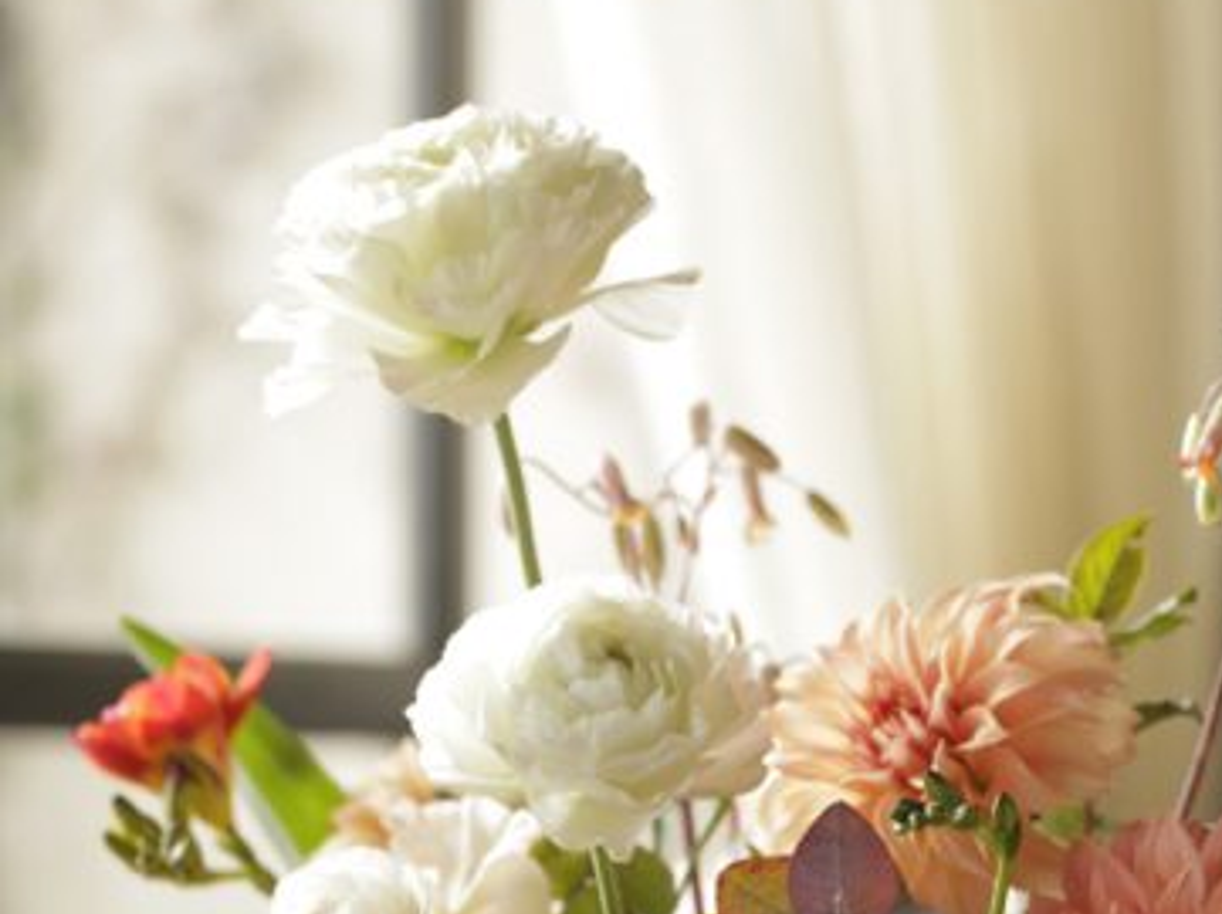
**What distance is the spot at (594, 732) from the camera at, in feet? Digits only.**
4.6

**Camera distance of the spot at (478, 286), in feet? Digits only.**
4.7

**If you stretched a string from the spot at (594, 732) straight to the white ranunculus at (455, 262), how long would it be, in feet? Digits only.**
0.4

**How much distance lies between the spot at (594, 184) and the spot at (333, 265), point to point, in feet? Digits only.**
0.2

